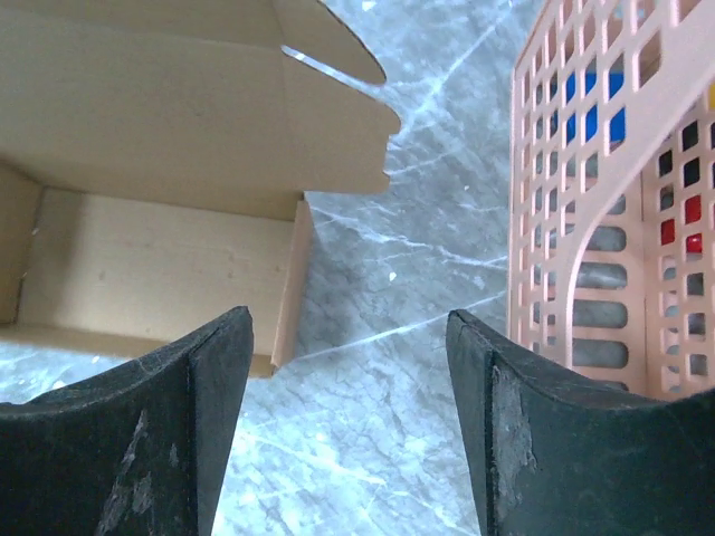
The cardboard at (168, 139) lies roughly 13 centimetres from the fingertips.
